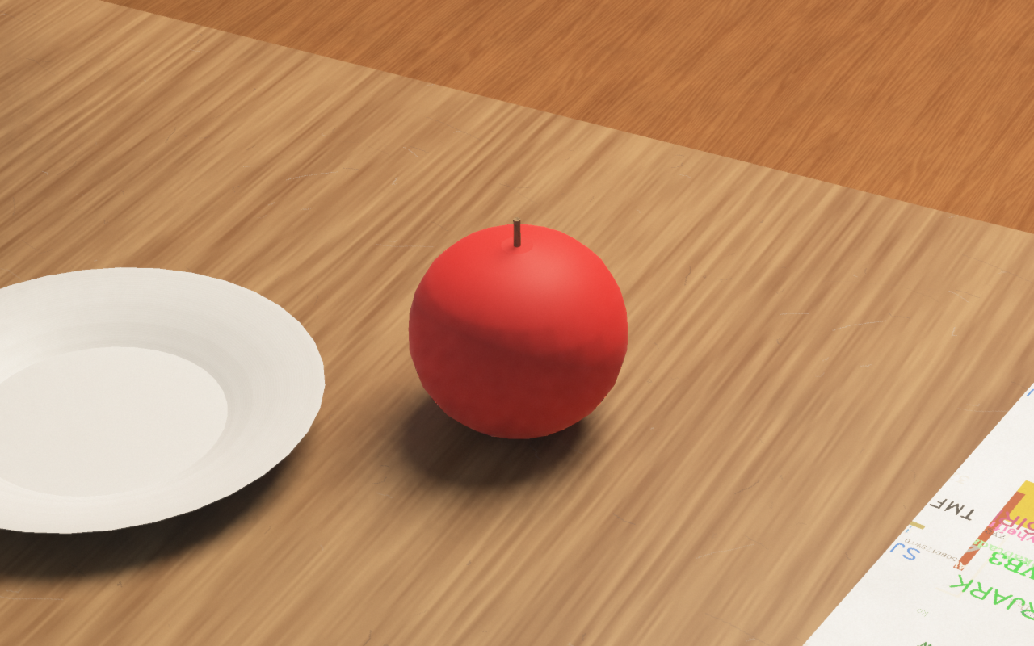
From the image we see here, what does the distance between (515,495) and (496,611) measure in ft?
0.195

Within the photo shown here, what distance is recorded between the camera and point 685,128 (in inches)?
102.39

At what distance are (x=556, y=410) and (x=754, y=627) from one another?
10.3 centimetres

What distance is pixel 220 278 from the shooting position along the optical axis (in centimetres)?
94.1

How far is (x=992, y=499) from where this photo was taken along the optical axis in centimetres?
80.9

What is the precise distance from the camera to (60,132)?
3.394ft

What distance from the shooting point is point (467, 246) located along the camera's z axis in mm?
834

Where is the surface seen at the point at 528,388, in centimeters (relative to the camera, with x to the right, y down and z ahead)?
(0.4, 2.2, 81.6)

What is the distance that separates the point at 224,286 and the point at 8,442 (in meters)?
0.104

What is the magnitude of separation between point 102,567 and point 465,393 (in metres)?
0.130

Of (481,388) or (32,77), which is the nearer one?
(481,388)

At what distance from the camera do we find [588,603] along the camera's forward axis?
0.782 metres

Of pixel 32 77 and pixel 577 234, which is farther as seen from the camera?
pixel 32 77

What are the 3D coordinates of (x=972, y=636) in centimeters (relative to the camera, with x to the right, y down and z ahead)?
(13.8, 9.5, 75.3)

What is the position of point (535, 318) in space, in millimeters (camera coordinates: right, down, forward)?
(6, -1, 812)

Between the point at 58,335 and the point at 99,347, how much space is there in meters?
0.016

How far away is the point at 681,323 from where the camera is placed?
91.2cm

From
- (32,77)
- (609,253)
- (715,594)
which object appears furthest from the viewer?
(32,77)

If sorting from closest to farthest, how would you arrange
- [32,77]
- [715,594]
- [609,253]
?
[715,594] → [609,253] → [32,77]

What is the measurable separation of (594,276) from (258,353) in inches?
5.12

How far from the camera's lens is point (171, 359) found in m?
0.889

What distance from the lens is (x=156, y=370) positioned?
2.899ft

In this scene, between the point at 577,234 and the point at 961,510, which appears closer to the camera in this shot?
the point at 961,510
